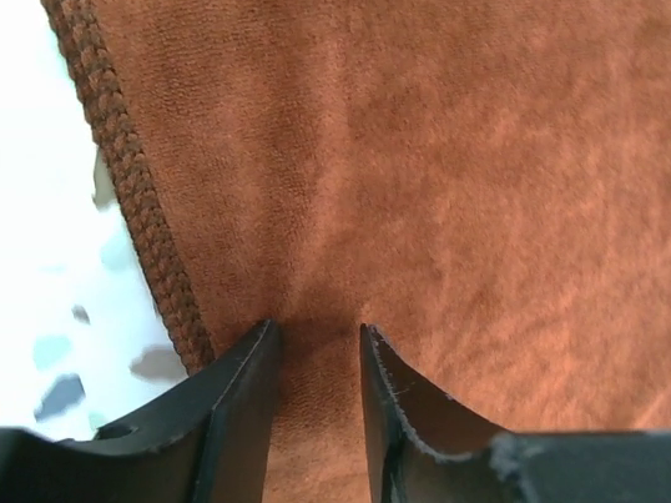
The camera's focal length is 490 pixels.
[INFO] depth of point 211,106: 12 centimetres
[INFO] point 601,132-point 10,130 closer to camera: Point 10,130
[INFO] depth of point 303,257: 14 centimetres
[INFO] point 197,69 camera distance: 11 centimetres
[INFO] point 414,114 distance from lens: 14 centimetres
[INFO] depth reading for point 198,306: 13 centimetres
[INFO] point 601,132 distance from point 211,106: 14 centimetres
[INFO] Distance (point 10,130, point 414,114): 10 centimetres
